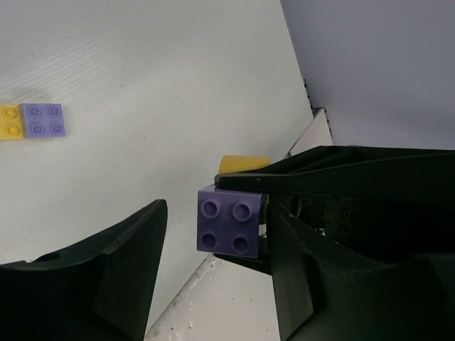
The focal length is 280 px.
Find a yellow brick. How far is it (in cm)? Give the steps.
Pixel: (11, 131)
Edge pixels: (12, 105), (12, 138)
Span in the image = 138 − 105 = 33 px
Actual span ≈ 3.0 cm
Depth = focal length × actual span / span in the image = 280 × 3.0 / 33 = 25.5 cm
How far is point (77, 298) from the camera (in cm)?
6.3
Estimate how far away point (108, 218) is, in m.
0.333
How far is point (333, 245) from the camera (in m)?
0.086
